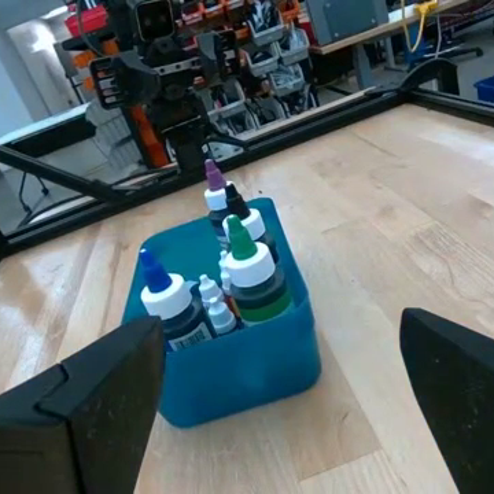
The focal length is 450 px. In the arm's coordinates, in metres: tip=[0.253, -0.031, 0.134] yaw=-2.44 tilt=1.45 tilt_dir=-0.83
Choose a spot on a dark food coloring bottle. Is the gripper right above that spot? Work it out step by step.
Dark food coloring bottle: pixel (172, 303)
Spot straight below the gripper: below the picture
Gap right in the picture ~ -0.077 m
Gap up in the picture ~ 0.127 m
Picture right, in the arm's axes = (cos(yaw), sin(yaw)) = (cos(-2.44), sin(-2.44)) = (-0.764, -0.645)
Picture up, in the arm's axes = (-sin(yaw), cos(yaw)) = (0.645, -0.764)
Move = gap right * picture right + gap up * picture up = -0.077 * (-0.764, -0.645) + 0.127 * (0.645, -0.764) = (0.141, -0.047) m
New position = tip + move = (0.253, -0.031) + (0.141, -0.047) = (0.394, -0.078) m
Distance to move = sqrt(0.141**2 + (-0.047)**2) = 0.149 m
Lined up (within 0.02 m)? 0.149 >= 0.02, so no
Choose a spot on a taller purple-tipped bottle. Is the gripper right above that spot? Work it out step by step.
Taller purple-tipped bottle: pixel (217, 199)
Spot straight below the gripper: below the picture
Gap right in the picture ~ -0.049 m
Gap up in the picture ~ 0.227 m
Picture right, in the arm's axes = (cos(yaw), sin(yaw)) = (cos(-2.44), sin(-2.44)) = (-0.764, -0.645)
Picture up, in the arm's axes = (-sin(yaw), cos(yaw)) = (0.645, -0.764)
Move = gap right * picture right + gap up * picture up = -0.049 * (-0.764, -0.645) + 0.227 * (0.645, -0.764) = (0.184, -0.142) m
New position = tip + move = (0.253, -0.031) + (0.184, -0.142) = (0.437, -0.173) m
Distance to move = sqrt(0.184**2 + (-0.142)**2) = 0.232 m
Lined up (within 0.02 m)? 0.232 >= 0.02, so no
